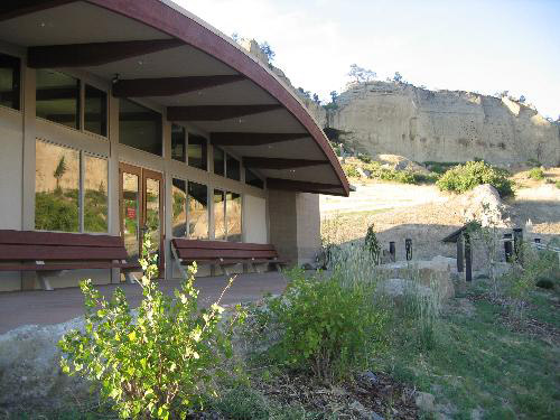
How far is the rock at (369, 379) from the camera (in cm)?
503.5
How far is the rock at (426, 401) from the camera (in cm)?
489.3
